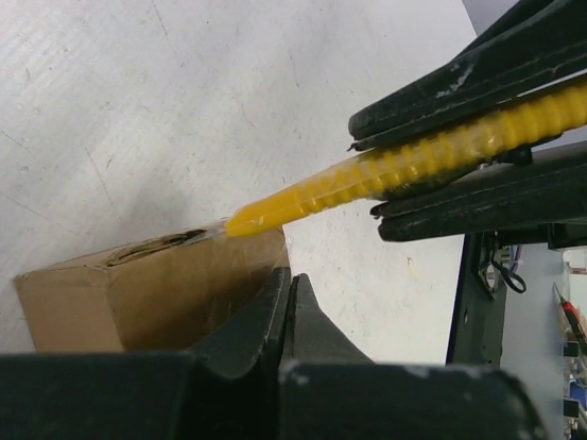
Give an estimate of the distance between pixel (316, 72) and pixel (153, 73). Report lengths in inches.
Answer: 5.3in
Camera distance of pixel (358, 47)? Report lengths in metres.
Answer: 0.352m
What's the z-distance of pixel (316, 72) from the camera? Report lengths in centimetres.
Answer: 30.4cm
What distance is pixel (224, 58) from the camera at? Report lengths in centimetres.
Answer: 23.9cm
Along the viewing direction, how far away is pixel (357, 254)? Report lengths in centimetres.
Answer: 31.3cm
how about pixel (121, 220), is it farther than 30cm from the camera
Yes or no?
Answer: no
